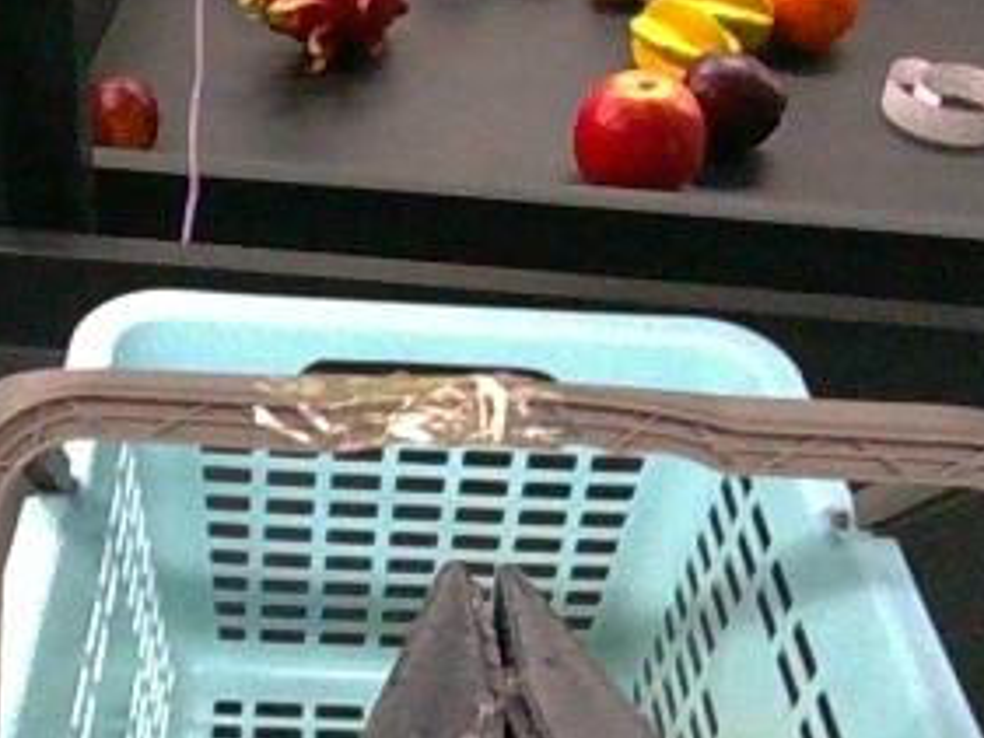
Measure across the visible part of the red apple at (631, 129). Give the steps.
Real span ~ 9.5 cm
Edge pixels: (576, 129), (705, 129)
Span in pixels = 705 - 576 = 129 px
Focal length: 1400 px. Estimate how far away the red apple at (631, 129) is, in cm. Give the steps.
Depth = focal length * real span / span in pixels = 1400 * 9.5 / 129 = 103.1 cm
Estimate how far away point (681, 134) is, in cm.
103.1
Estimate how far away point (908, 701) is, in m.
0.420
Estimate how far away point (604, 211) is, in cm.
93.2
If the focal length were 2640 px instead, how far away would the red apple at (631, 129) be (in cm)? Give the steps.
Depth = focal length * real span / span in pixels = 2640 * 9.5 / 129 = 194.4 cm
